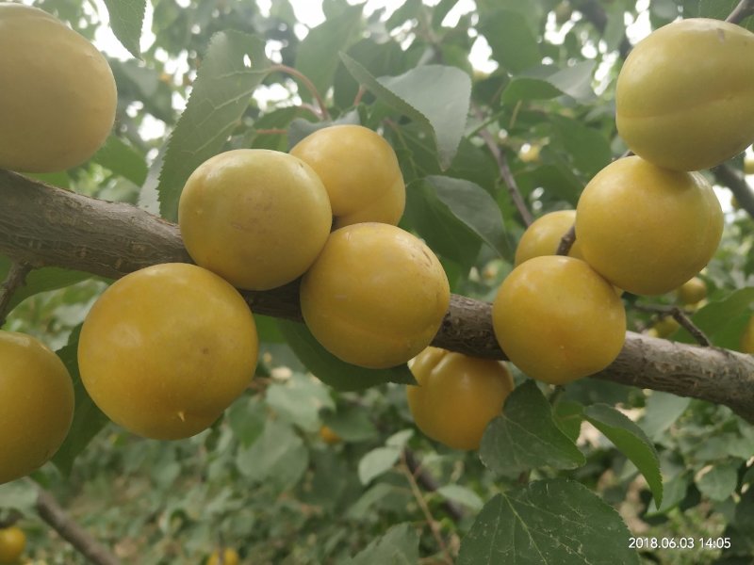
Operator: What does the ripe apricot at (167, 349) measure across?
Robot: approx. 4.2 cm
Operator: Can you measure the twig at (506, 174) to the ripe apricot at (167, 349)?
Robot: approx. 20.6 cm
Operator: The twig at (506, 174) or the ripe apricot at (167, 349): which one is farther away from the camera?
Robot: the twig
